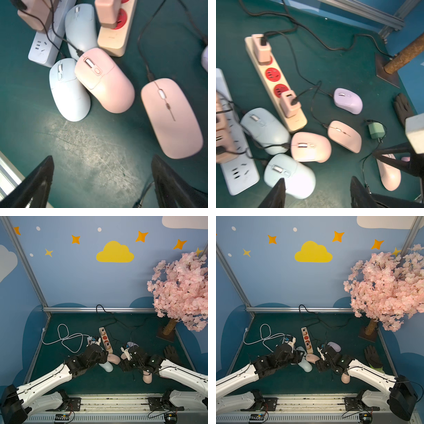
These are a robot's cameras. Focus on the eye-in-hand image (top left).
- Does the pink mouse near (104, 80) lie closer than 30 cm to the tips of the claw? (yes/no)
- yes
